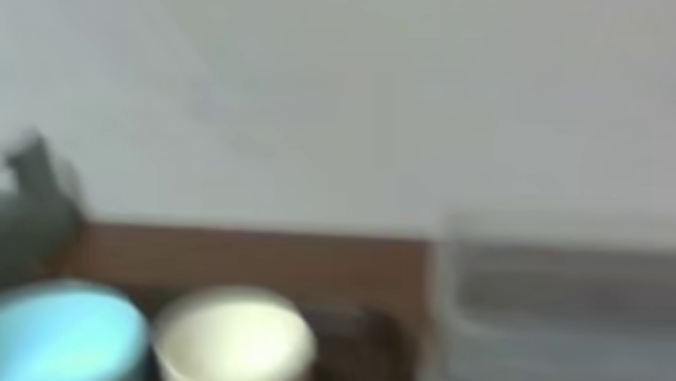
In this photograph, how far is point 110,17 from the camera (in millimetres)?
616

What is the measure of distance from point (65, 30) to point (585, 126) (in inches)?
17.22

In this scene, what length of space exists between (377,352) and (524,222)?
0.20 meters

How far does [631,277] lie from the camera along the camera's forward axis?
488 millimetres

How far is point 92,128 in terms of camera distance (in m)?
0.66

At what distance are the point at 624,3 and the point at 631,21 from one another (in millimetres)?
14

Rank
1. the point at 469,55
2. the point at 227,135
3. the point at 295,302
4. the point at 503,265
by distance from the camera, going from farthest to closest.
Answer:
the point at 227,135, the point at 469,55, the point at 295,302, the point at 503,265

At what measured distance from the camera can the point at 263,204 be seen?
65.9cm

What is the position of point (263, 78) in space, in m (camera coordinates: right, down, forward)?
(-0.063, -0.093, 0.618)

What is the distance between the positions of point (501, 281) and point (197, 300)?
230 millimetres

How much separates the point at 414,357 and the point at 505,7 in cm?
26.9

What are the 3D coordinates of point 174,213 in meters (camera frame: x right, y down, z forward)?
(-0.152, 0.021, 0.676)

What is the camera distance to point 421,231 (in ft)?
2.13

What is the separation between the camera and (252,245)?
64.1cm

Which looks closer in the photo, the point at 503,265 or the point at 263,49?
the point at 503,265

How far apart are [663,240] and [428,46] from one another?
0.808ft

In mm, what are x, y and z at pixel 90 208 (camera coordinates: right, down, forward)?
(-237, 17, 688)

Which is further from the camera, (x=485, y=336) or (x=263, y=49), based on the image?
(x=263, y=49)

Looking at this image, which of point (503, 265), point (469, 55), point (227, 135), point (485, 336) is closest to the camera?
point (485, 336)

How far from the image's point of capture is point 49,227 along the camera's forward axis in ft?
2.07

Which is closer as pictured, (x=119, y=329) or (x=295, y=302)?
(x=119, y=329)

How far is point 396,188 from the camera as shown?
636 mm

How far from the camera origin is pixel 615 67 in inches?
22.67
